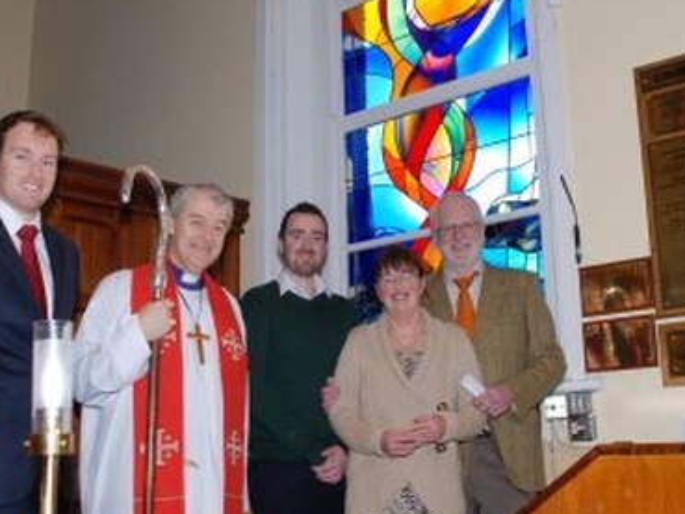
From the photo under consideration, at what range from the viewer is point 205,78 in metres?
4.92

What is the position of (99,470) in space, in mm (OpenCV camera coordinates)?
(-620, 543, 2567)

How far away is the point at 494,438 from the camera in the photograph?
9.70 ft

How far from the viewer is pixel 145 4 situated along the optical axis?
5.41 meters

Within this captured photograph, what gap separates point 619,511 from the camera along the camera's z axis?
1994mm

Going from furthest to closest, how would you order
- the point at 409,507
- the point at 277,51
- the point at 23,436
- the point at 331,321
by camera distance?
the point at 277,51 → the point at 331,321 → the point at 409,507 → the point at 23,436

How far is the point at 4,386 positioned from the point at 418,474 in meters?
1.10

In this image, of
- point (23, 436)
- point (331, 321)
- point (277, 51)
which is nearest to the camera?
point (23, 436)

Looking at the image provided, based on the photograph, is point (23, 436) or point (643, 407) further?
point (643, 407)

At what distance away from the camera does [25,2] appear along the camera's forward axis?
6.19 meters

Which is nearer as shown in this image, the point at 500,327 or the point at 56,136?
the point at 56,136

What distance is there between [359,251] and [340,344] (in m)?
1.19

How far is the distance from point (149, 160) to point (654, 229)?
2837mm

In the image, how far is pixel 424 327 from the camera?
2921 millimetres

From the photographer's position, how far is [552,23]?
3.58 meters

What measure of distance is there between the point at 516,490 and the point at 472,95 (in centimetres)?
177

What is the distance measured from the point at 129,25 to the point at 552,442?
3.45 meters

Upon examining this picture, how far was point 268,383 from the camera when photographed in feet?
10.2

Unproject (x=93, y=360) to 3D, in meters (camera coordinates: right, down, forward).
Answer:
(-0.57, 0.24, 2.31)

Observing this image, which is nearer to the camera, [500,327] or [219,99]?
[500,327]

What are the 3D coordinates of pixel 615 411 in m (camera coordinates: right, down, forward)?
(0.86, 0.48, 3.17)

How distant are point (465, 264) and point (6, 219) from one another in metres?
1.43

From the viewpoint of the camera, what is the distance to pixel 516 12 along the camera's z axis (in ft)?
13.1
